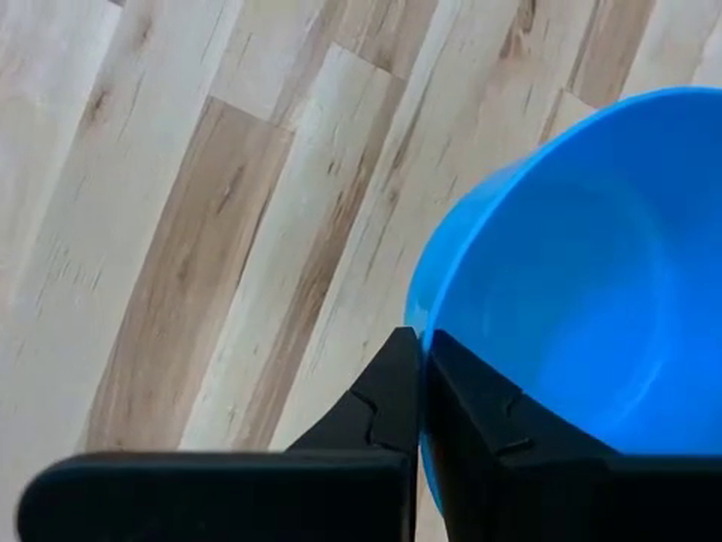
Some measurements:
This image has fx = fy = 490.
the spot at pixel (x=313, y=225) camera distance: 0.255 metres
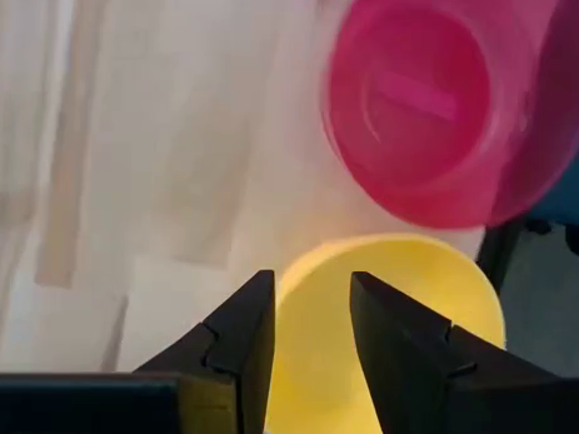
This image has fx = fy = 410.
the spot at pixel (x=514, y=184) camera distance: 0.206 metres
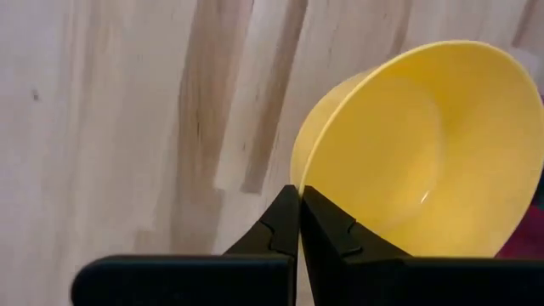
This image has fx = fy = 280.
the spot at pixel (x=404, y=121) camera distance: 0.143 metres
